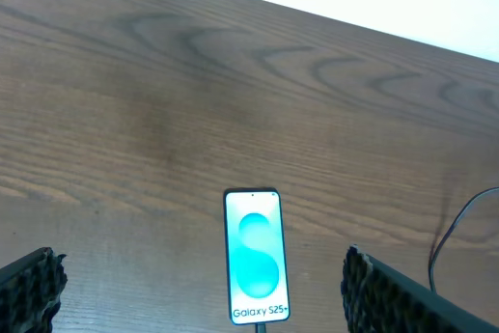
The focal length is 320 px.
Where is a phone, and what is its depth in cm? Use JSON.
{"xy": [258, 291], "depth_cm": 37.9}
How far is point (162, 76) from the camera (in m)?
0.426
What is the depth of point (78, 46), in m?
0.411
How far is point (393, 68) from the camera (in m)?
0.517
